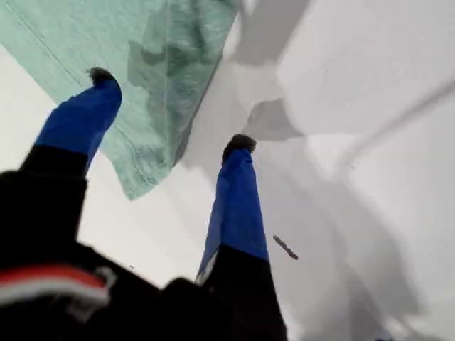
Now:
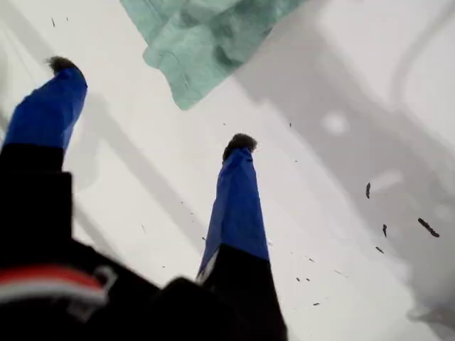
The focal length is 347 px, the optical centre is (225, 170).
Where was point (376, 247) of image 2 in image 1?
hidden
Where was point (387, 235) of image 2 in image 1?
hidden
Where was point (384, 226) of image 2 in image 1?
hidden
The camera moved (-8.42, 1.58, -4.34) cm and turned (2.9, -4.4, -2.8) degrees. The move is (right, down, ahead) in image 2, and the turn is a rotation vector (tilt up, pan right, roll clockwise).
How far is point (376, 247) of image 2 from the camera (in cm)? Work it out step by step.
Same point in image 1: hidden, so can't triangulate
Depth ≈ 23.3 cm
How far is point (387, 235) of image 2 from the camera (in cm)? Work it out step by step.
Same point in image 1: hidden, so can't triangulate
Depth ≈ 22.4 cm
